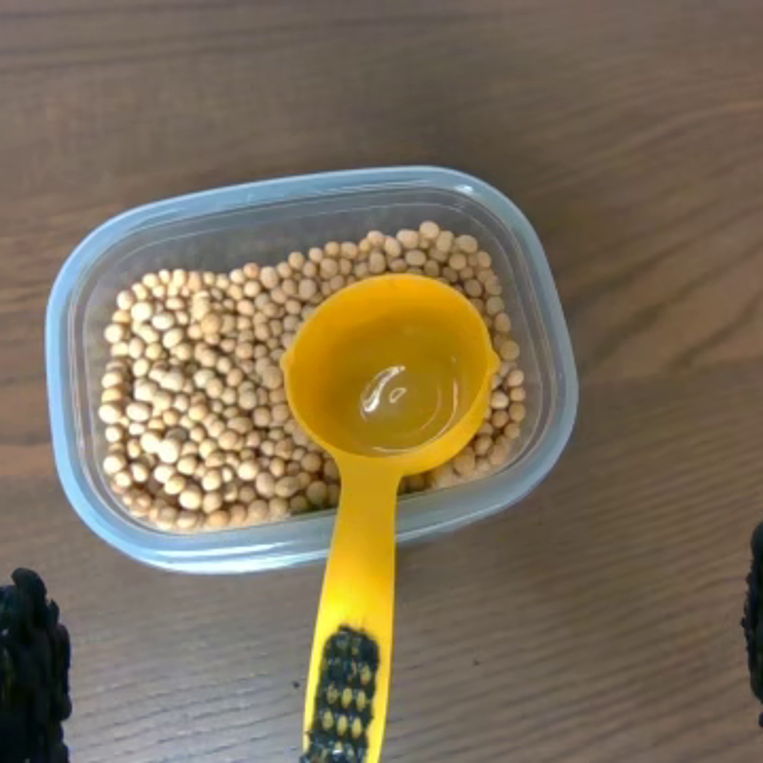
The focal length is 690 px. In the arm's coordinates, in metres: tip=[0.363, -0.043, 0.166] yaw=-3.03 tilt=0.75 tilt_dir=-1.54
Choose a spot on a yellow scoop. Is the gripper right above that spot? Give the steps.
Yellow scoop: at (388, 361)
Spot straight below the gripper: (353, 619)
Error right in the picture ≈ 0.010 m
Error up in the picture ≈ 0.083 m
Picture right, in the arm's axes = (cos(yaw), sin(yaw)) = (cos(-3.03), sin(-3.03)) = (-0.994, -0.111)
Picture up, in the arm's axes = (-sin(yaw), cos(yaw)) = (0.111, -0.994)
Move = error right × picture right + error up × picture up = 0.010 × (-0.994, -0.111) + 0.083 × (0.111, -0.994) = (-0.001, -0.084) m
New position = tip + move = (0.363, -0.043) + (-0.001, -0.084) = (0.362, -0.127) m
Length of the move = √((-0.001)² + (-0.084)²) = 0.084 m
Lined up (within 0.02 m)? 0.084 ≥ 0.02, so no
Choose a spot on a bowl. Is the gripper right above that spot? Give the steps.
Bowl: at (219, 229)
Spot straight below the gripper: (353, 619)
Error right in the picture ≈ -0.048 m
Error up in the picture ≈ 0.123 m
Picture right, in the arm's axes = (cos(yaw), sin(yaw)) = (cos(-3.03), sin(-3.03)) = (-0.994, -0.111)
Picture up, in the arm's axes = (-sin(yaw), cos(yaw)) = (0.111, -0.994)
Move = error right × picture right + error up × picture up = -0.048 × (-0.994, -0.111) + 0.123 × (0.111, -0.994) = (0.061, -0.117) m
New position = tip + move = (0.363, -0.043) + (0.061, -0.117) = (0.424, -0.160) m
Length of the move = √(0.061² + (-0.117)²) = 0.132 m
Lined up (within 0.02 m)? 0.132 ≥ 0.02, so no
